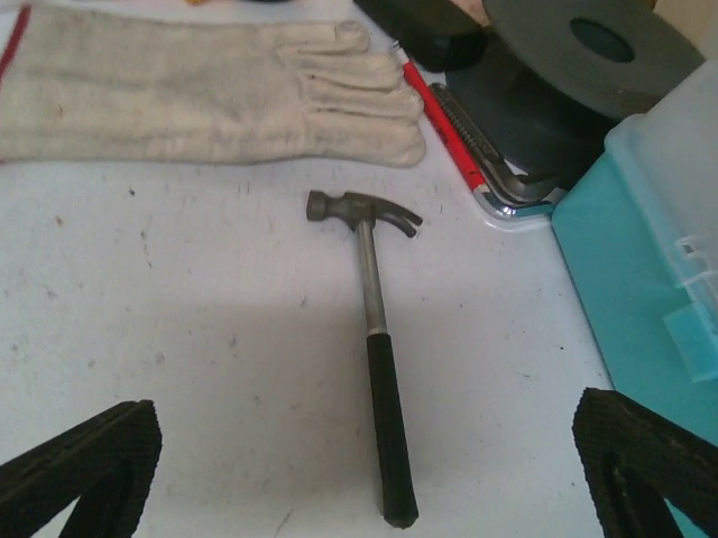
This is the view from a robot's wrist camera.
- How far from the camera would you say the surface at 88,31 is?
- 266 millimetres
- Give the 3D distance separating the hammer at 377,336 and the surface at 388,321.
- 22 millimetres
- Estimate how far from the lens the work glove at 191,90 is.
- 251 millimetres
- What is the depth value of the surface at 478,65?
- 370 millimetres
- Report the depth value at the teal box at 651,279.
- 216 millimetres
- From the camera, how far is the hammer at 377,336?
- 208 millimetres
